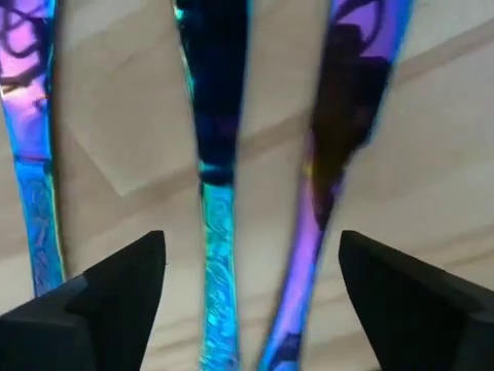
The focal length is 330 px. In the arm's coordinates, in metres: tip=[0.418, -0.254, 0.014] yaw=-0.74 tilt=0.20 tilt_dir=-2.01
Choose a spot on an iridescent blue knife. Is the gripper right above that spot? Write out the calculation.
Iridescent blue knife: at (211, 20)
Spot straight below the gripper: (251, 229)
Gap right in the image ≈ -0.013 m
Gap up in the image ≈ 0.067 m
Image right, in the arm's axes = (cos(yaw), sin(yaw)) = (cos(-0.74), sin(-0.74)) = (0.738, -0.674)
Image up, in the arm's axes = (-sin(yaw), cos(yaw)) = (0.674, 0.738)
Move = gap right × image right + gap up × image up = -0.013 × (0.738, -0.674) + 0.067 × (0.674, 0.738) = (0.036, 0.058) m
Target = tip + move = (0.418, -0.254) + (0.036, 0.058) = (0.454, -0.196) m
Distance to move = √(0.036² + 0.058²) = 0.068 m
Lined up (within 0.02 m)? 0.068 ≥ 0.02, so no
